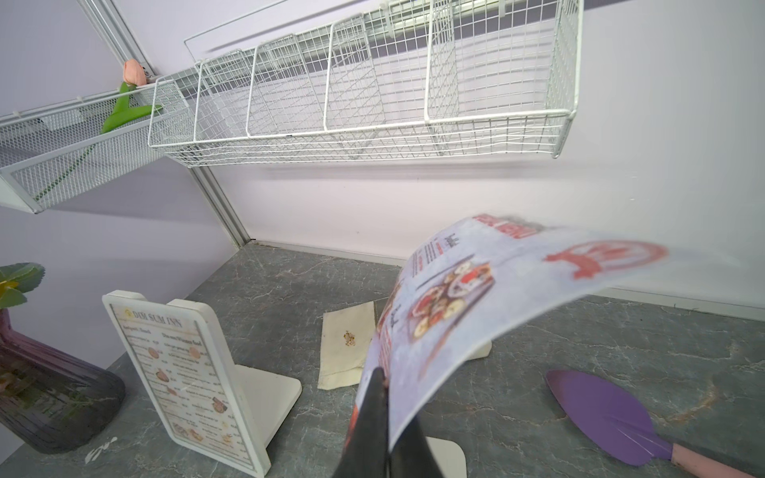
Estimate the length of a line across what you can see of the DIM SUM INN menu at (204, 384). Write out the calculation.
True size ≈ 25.1 cm
Opposite edges: (102, 299), (271, 440)
Size in pixels = sqrt((271 - 102)^2 + (440 - 299)^2) = 220 px
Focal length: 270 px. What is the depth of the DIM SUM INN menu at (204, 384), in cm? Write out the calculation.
Distance from the camera = focal length * true size / size in pixels = 270 * 25.1 / 220 = 30.8 cm
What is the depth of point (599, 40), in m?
0.284
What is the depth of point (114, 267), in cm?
53.9
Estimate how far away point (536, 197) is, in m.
0.388
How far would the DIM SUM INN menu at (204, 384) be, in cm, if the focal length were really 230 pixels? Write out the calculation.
Distance from the camera = focal length * true size / size in pixels = 230 * 25.1 / 220 = 26.2 cm
